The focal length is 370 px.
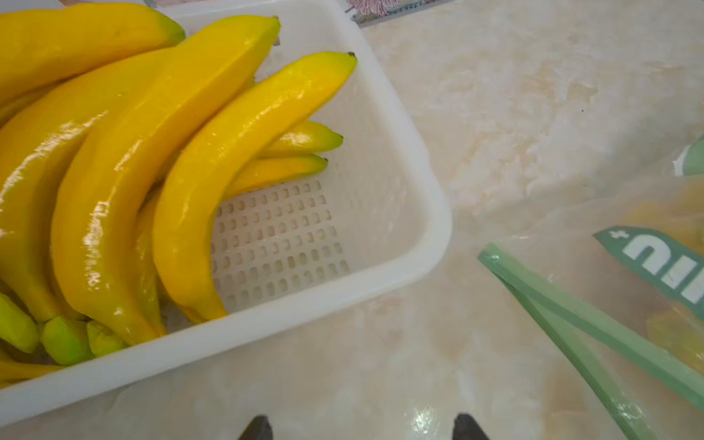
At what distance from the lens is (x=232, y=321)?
16.2 cm

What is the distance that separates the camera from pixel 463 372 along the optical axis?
0.809 ft

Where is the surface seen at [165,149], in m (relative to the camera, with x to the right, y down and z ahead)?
(-0.106, -0.037, 0.218)

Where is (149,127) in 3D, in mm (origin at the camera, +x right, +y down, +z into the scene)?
(-110, -48, 210)

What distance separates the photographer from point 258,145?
0.23m

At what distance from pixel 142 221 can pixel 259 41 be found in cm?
12.3

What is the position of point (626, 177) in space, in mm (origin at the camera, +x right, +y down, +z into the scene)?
(249, -36, 331)

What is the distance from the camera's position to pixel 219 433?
23.2cm

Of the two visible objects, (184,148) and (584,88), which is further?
(584,88)

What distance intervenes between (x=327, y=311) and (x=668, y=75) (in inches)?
18.78

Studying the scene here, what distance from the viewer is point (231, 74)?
218mm

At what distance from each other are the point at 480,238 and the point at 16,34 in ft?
1.02

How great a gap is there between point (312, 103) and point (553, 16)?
1.361 ft

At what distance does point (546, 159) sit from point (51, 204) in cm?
38.0

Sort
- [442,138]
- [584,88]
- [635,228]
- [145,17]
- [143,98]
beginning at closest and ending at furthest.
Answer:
[635,228], [143,98], [145,17], [442,138], [584,88]

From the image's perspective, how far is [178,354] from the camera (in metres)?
0.15

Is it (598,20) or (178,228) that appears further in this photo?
(598,20)

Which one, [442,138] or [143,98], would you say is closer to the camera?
[143,98]

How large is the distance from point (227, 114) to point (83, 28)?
8.6 centimetres

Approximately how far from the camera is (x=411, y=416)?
23.3 cm

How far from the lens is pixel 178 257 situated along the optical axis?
215 mm

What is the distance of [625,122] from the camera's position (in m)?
0.37

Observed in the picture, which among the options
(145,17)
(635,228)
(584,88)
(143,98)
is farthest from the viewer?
(584,88)
